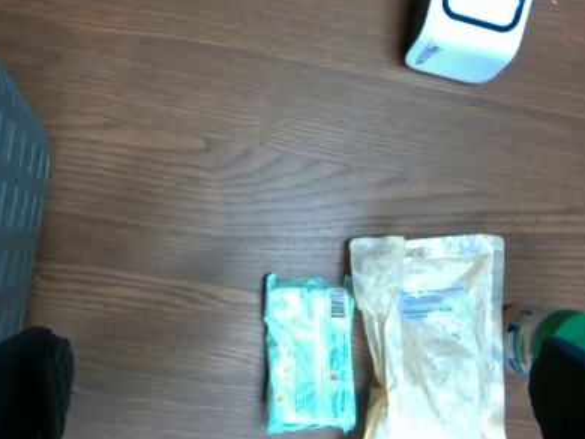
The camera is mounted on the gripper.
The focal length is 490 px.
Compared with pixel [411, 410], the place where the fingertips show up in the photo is higher.
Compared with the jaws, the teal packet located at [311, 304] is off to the right.
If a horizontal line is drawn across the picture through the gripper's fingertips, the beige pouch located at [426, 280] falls above it.
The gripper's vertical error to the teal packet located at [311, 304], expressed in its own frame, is 194 millimetres down.
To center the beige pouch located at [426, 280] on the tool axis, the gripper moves 112 millimetres to the right and 189 millimetres down.
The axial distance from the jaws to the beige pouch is 274 millimetres.
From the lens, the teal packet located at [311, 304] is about 403 millimetres away.
